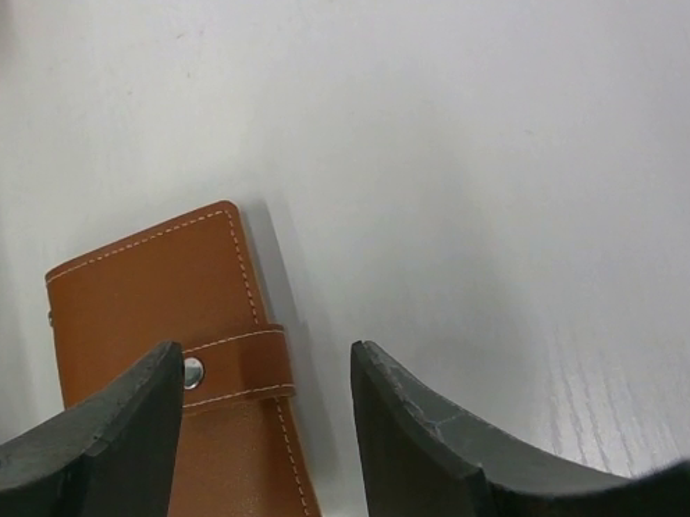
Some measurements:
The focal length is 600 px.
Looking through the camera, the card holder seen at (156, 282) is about 0.185 m away.
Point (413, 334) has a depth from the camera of 0.181 m.
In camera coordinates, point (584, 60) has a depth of 0.187 m.
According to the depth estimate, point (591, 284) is 0.173 m from the camera.
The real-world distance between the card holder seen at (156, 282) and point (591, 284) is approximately 0.127 m.
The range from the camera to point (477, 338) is 0.177 m.
